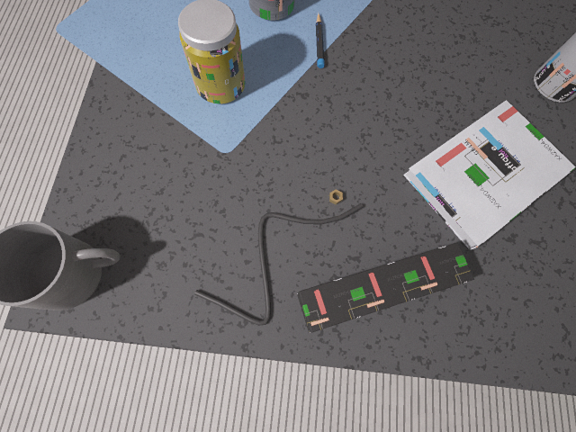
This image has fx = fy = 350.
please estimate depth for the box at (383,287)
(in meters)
0.397 m
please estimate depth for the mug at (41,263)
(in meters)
0.422 m
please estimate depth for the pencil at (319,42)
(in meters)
0.533 m
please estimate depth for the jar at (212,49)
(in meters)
0.407 m
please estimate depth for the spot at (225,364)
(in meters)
1.130 m
